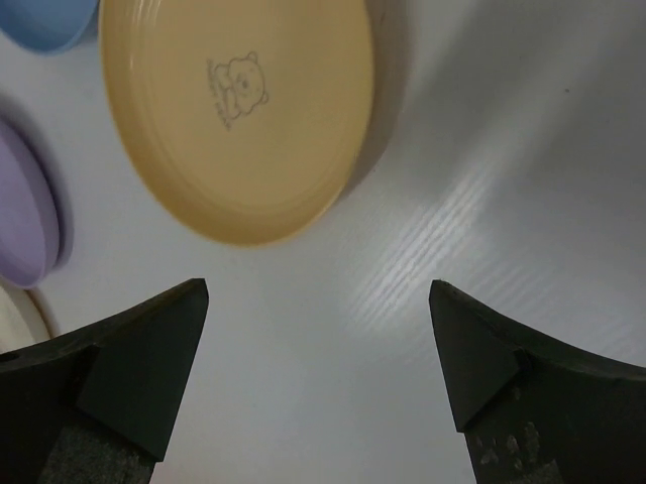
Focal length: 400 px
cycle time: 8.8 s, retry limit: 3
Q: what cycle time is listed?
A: The listed cycle time is 8.8 s.
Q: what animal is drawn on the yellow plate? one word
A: Bear
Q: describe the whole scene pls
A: A pale, slightly shiny surface holds several round plastic-looking dishes, grouped on the left and top of the view. A yellow one is the most visible, with blue, purple and cream ones cut off by the left and top edges. Two dark gripper fingers come in from the lower corners.
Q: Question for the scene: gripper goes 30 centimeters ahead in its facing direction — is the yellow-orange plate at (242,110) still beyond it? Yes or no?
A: No
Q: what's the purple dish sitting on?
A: It's sitting on the pale grey-white surface.
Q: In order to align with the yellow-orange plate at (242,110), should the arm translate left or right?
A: Left
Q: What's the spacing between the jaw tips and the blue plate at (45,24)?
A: About 33.7 centimeters
